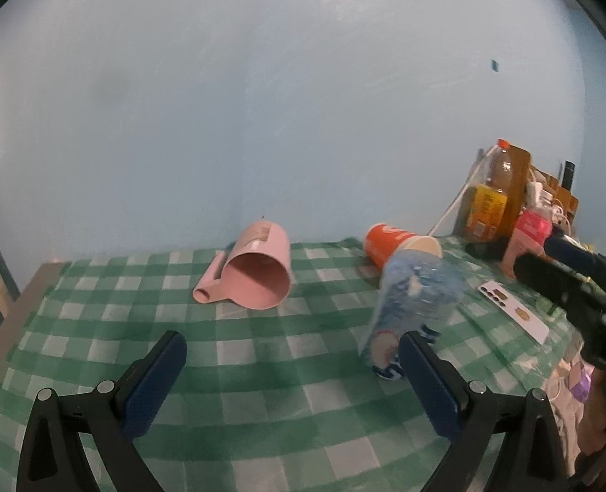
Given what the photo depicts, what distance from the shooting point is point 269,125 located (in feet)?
1.094

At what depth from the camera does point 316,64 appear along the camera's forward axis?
0.308 meters

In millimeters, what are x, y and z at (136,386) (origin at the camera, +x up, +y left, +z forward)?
(-44, 53, 59)

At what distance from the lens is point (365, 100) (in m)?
0.357

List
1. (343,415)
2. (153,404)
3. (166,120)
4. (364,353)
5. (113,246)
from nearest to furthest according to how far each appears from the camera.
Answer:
(153,404) < (343,415) < (364,353) < (166,120) < (113,246)

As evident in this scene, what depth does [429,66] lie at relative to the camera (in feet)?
1.155

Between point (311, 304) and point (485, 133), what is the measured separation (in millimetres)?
585

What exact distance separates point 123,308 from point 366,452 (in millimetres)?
289

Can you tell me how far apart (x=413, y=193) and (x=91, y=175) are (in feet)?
1.857

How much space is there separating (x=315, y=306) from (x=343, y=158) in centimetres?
23.9

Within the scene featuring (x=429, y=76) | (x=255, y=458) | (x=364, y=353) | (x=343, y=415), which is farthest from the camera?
(x=429, y=76)

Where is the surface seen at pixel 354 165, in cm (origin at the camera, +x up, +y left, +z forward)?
(13.5, -8.5, 40.6)

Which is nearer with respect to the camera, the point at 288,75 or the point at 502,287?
the point at 288,75

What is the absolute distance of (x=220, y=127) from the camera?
313mm

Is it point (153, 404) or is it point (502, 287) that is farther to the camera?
point (502, 287)

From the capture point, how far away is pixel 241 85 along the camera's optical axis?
29.3 cm

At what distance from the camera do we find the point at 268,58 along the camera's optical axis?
0.284 metres

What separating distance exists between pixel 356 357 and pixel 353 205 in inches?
11.00

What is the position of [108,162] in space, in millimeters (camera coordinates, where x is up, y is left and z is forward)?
(123, 273, 273)

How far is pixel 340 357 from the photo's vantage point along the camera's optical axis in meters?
0.231

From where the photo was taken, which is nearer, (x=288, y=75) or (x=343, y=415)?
(x=343, y=415)

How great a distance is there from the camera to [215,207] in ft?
1.196

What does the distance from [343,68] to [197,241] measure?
1.165ft
